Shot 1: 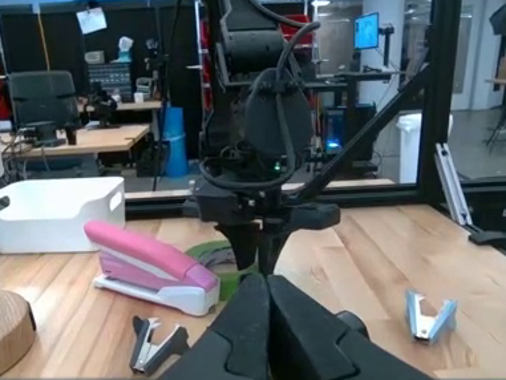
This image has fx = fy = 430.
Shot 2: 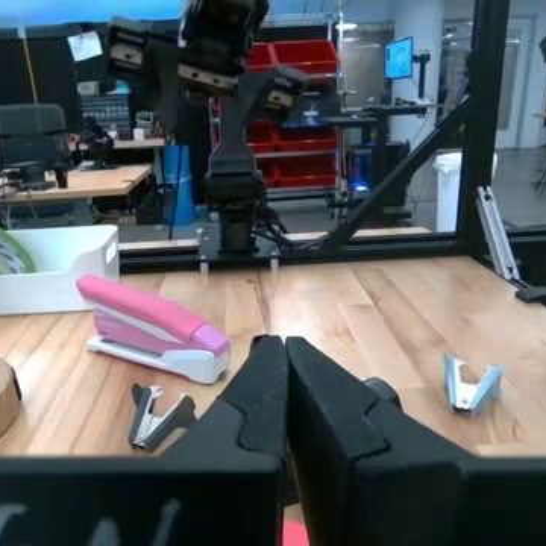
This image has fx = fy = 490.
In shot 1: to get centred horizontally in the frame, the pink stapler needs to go right.
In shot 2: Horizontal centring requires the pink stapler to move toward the right.
